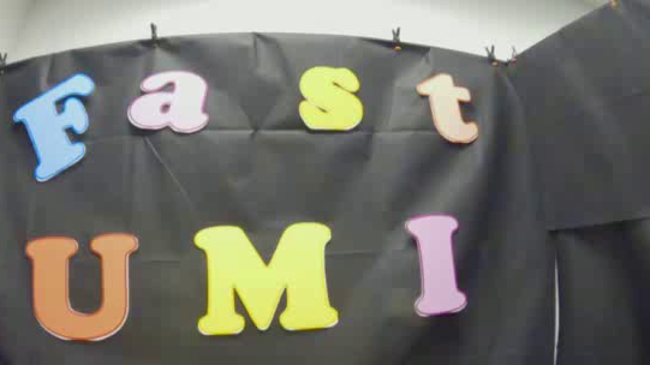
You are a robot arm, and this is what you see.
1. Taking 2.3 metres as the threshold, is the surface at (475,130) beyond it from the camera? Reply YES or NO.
NO
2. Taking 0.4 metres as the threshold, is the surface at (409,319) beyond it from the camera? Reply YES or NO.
YES
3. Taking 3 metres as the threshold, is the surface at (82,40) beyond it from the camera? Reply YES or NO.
NO
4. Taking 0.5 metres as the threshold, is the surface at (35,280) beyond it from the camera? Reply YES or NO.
YES
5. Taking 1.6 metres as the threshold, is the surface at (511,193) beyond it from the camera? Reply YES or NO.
NO
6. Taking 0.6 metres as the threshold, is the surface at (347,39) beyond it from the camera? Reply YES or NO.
YES
